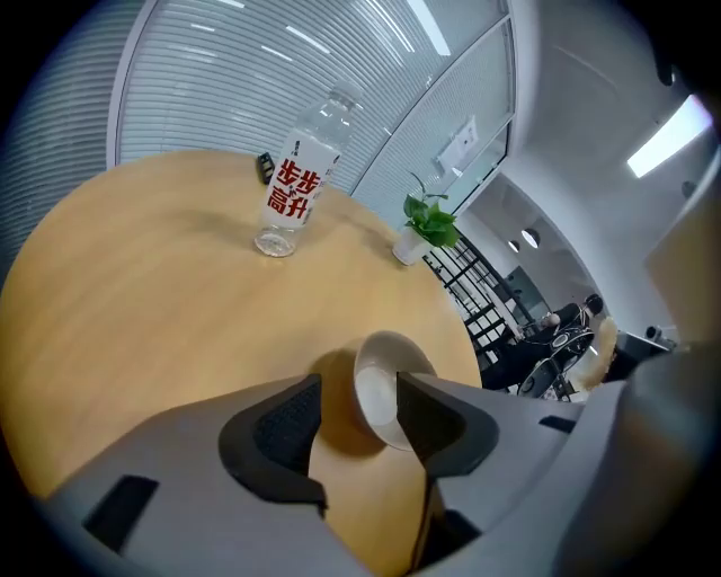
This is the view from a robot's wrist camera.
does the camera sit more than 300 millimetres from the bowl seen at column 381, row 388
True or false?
false
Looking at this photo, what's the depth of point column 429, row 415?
62 millimetres or so.
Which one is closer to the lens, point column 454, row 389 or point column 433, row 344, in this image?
The nearer one is point column 454, row 389.
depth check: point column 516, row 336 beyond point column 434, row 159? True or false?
true
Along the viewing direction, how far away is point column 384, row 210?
1268 millimetres, roughly.
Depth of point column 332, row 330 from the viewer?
Looks like 206 millimetres.
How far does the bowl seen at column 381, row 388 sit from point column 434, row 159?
roughly 1534 millimetres
